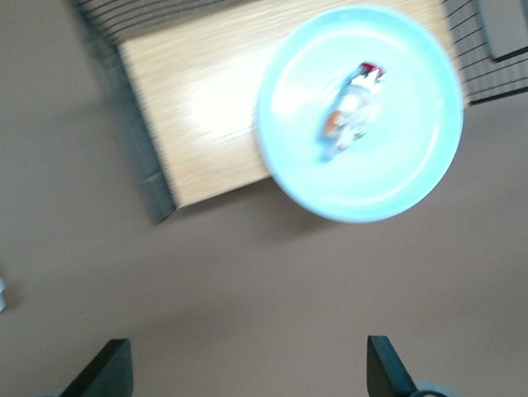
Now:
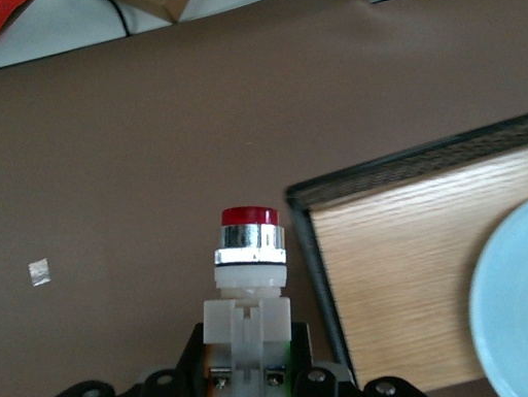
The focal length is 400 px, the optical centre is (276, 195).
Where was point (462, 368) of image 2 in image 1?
[255, 169]
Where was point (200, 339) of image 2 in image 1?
on the gripper
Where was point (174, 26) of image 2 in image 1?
out of view
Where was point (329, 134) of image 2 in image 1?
out of view
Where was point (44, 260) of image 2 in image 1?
out of view
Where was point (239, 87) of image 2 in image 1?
out of view
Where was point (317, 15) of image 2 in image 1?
out of view
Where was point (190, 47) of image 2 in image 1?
out of view
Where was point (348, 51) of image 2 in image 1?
out of view
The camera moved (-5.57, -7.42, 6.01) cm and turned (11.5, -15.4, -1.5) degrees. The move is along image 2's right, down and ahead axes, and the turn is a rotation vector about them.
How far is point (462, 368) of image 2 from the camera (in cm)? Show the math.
Same point in image 1: (255, 169)
Lens distortion: small
With the camera's turn undone = (255, 169) rotated by (-11.5, 15.4, 1.5) degrees = (364, 251)
Shift in y = 251 - 368 = -117 px
Pixels from centre = 251 - 195 = 56 px
Depth = (focal length · move down - pixels from centre · move ahead) / shift = (400 · (-7.42) - 56 · 6.01) / (-117) = (-2968 - 336.56) / (-117) = -3304.56 / (-117) = 28.2 cm
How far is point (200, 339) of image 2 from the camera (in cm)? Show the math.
Same point in image 1: it moves with the camera, so can't triangulate
Estimated depth ≈ 14.5 cm
